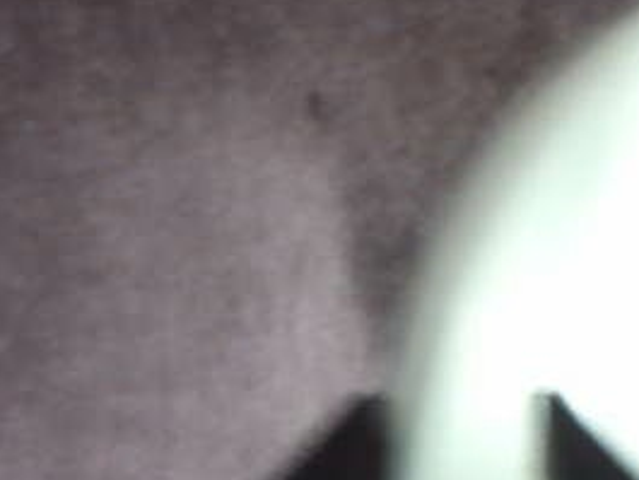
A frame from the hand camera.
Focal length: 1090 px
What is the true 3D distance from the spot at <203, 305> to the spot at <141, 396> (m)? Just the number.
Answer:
0.017
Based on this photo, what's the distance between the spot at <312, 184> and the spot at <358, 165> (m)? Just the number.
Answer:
0.008
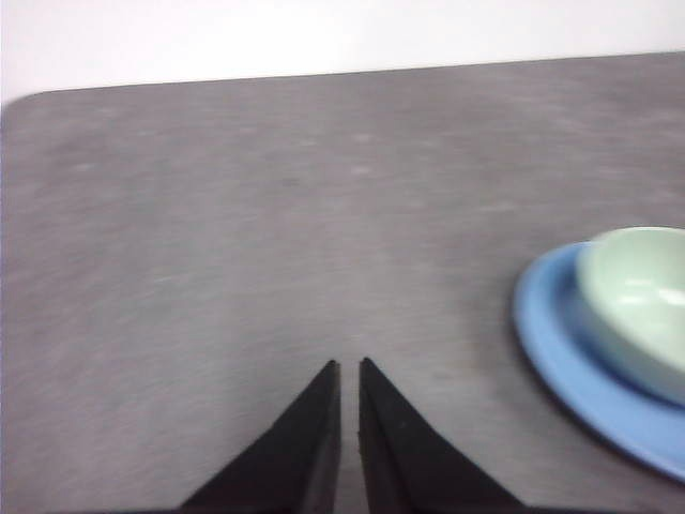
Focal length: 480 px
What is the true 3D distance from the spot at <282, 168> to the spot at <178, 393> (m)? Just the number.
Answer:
0.279
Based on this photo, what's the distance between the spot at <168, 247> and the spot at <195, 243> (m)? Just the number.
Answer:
0.022
